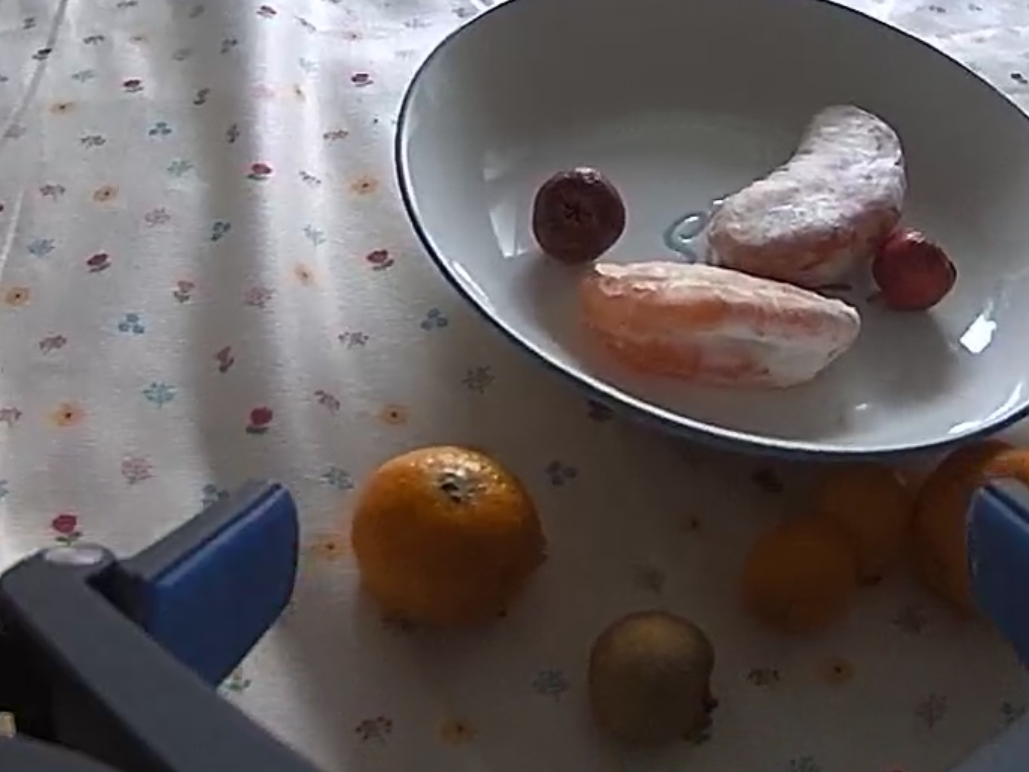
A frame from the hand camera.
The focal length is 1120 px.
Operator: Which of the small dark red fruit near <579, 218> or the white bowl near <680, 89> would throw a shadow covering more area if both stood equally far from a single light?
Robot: the white bowl
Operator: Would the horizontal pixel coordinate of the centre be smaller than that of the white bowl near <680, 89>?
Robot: yes
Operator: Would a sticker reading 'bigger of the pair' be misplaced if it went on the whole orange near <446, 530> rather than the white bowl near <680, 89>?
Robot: yes
